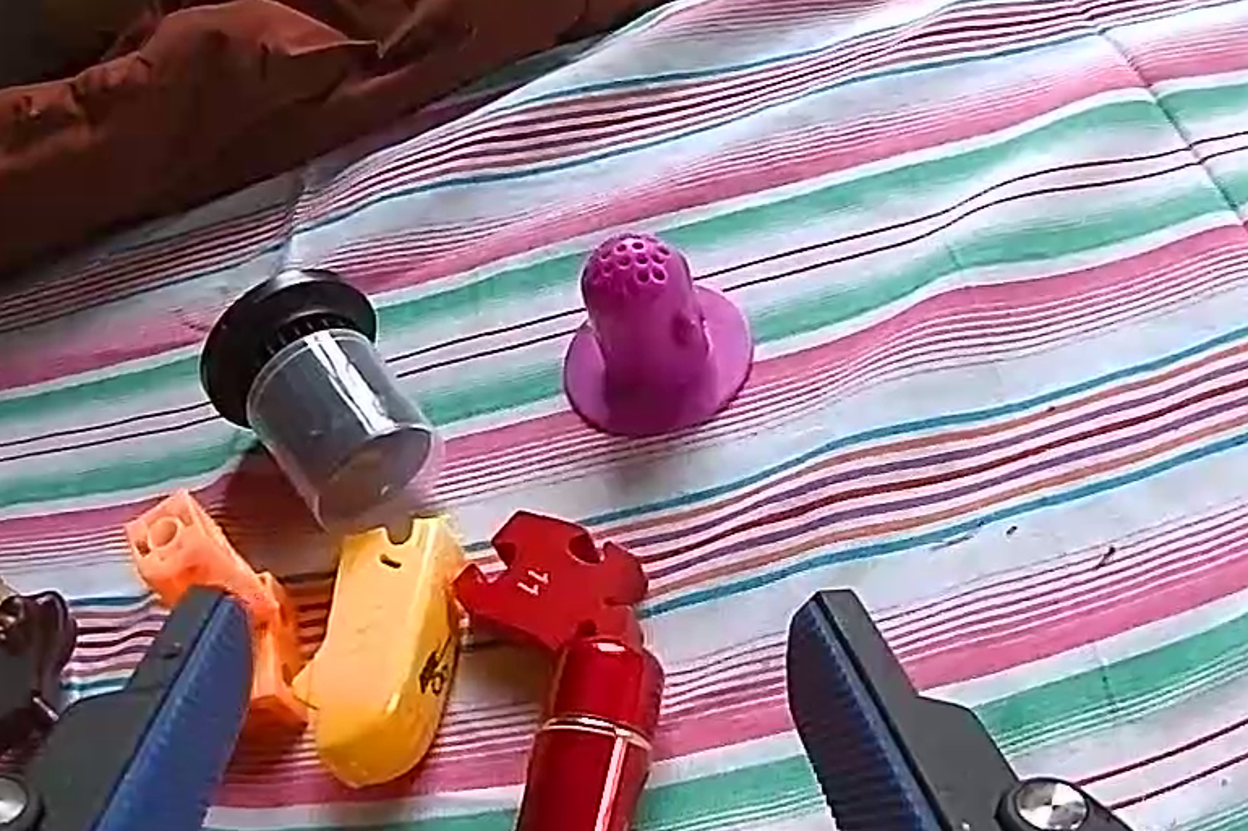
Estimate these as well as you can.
Input: If the orange toy at x=177, y=546 were shoved to the left across the picture, would it head toward the edge or the middle?
(A) the edge
(B) the middle
Output: (A) the edge
Input: If the gripper is at the image centre, which way, left or right, must it move in the image to reach the orange toy at x=177, y=546?
(A) left
(B) right
Output: (A) left
Input: From the viewpoint of someone facing the lens, which side is the red cylinder at x=590, y=750 on when compared to the yellow toy at x=375, y=686, right or left?
(A) right
(B) left
Output: (B) left
Input: If the photo were rotated 90 degrees clockwise, would the yellow toy at x=375, y=686 appear below or above the red cylinder at x=590, y=750?
(A) below
(B) above
Output: (B) above
